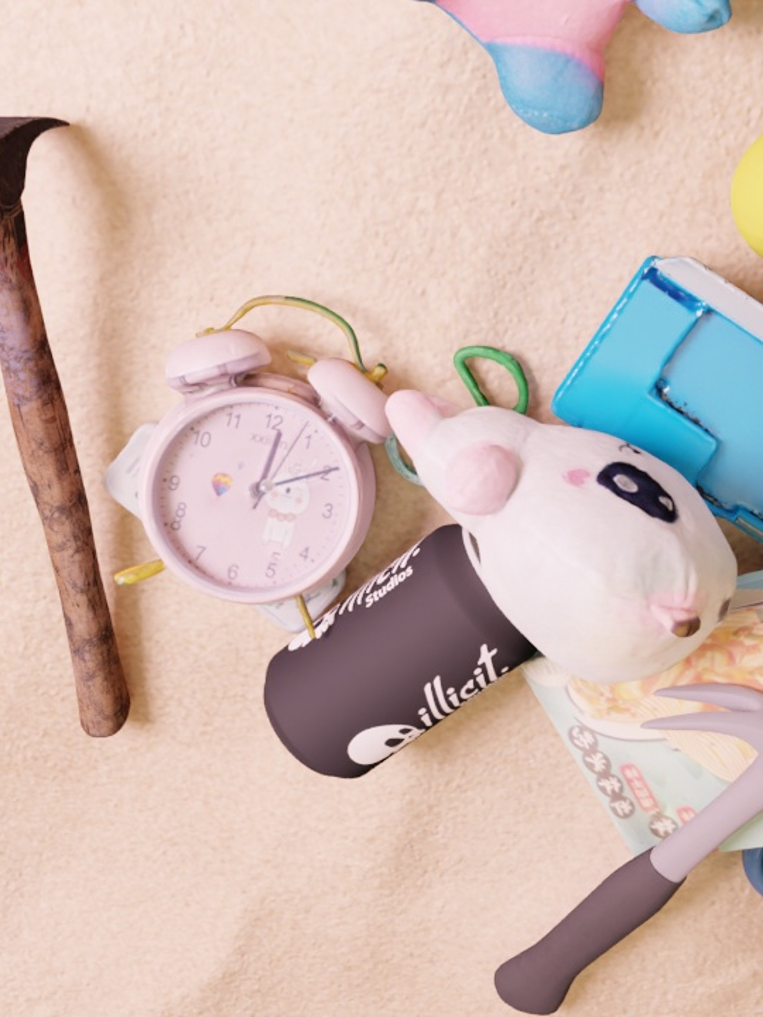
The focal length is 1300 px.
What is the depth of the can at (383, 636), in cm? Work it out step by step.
Endpoints: (278, 737), (488, 591)
True size ≈ 13.2 cm
Apparent size = √((488 - 278)² + (737 - 591)²) = 256 px
Depth = focal length · true size / apparent size = 1300 · 13.2 / 256 = 67.0 cm
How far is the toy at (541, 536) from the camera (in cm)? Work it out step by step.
Endpoints: (417, 390), (592, 682)
True size ≈ 15.5 cm
Apparent size = √((592 - 417)² + (682 - 390)²) = 340 px
Depth = focal length · true size / apparent size = 1300 · 15.5 / 340 = 59.3 cm
